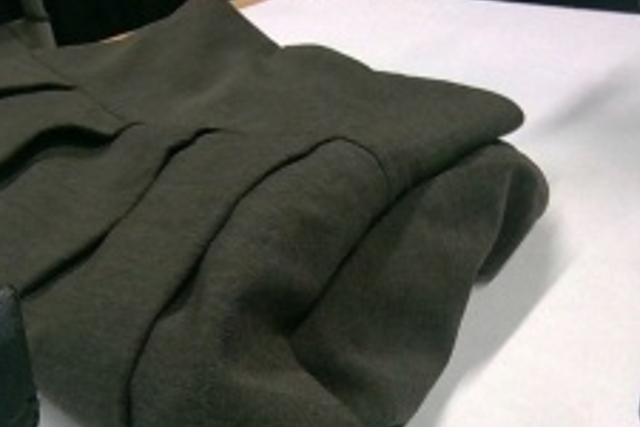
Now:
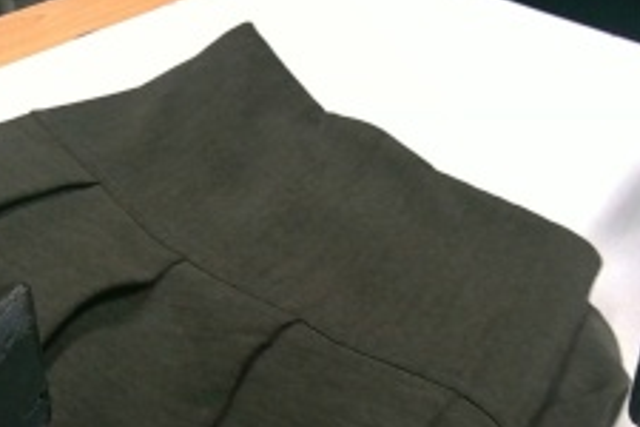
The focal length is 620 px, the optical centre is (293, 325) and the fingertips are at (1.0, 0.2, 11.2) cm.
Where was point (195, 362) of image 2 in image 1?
[133, 169]
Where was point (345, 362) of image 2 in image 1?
[248, 138]
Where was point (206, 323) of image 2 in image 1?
[147, 147]
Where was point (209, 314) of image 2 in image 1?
[150, 143]
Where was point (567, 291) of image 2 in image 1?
[475, 115]
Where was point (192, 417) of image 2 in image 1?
[124, 196]
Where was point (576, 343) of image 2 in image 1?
[481, 148]
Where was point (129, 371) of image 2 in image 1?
[83, 183]
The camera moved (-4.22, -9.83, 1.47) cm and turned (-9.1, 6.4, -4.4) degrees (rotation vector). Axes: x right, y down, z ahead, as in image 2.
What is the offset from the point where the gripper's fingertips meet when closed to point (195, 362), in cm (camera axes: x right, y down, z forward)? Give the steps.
Match in image 1: (133, 169)
Lens distortion: small
Corrected for the turn = (133, 169) rotated by (9.1, -6.4, 4.4) degrees = (63, 35)
Shift in y = 35 - 362 = -327 px
Pixels from centre = 35 - 325 = -290 px
Depth = (focal length · move down - pixels from centre · move ahead) / shift = (620 · (-9.83) - (-290) · 1.47) / (-327) = (-6094.6 - (-426.3)) / (-327) = -5668.3 / (-327) = 17.3 cm
Right of the camera = (x - centre x) · depth / focal length = (195 - 293) · 17.3 / 620 = -2.7 cm
Down from the camera = (y - centre y) · depth / focal length = (362 - 325) · 17.3 / 620 = 1.0 cm
From the fingertips = (right, down, depth) - fingertips = (-2.7, 1.0, 17.3) - (1.0, 0.2, 11.2) = (-3.7, 0.8, 6.1) cm
Between the fingers? no
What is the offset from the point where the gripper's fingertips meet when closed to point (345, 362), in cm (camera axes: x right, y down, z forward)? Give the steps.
Match in image 1: (248, 138)
Lens distortion: small
Corrected for the turn = (248, 138) rotated by (9.1, -6.4, 4.4) degrees = (192, 15)
Shift in y = 15 - 362 = -347 px
Pixels from centre = 15 - 325 = -310 px
Depth = (focal length · move down - pixels from centre · move ahead) / shift = (620 · (-9.83) - (-310) · 1.47) / (-347) = (-6094.6 - (-455.7)) / (-347) = -5638.9 / (-347) = 16.3 cm
Right of the camera = (x - centre x) · depth / focal length = (345 - 293) · 16.3 / 620 = 1.4 cm
Down from the camera = (y - centre y) · depth / focal length = (362 - 325) · 16.3 / 620 = 1.0 cm
From the fingertips = (right, down, depth) - fingertips = (1.4, 1.0, 16.3) - (1.0, 0.2, 11.2) = (0.4, 0.8, 5.1) cm
Between the fingers? no
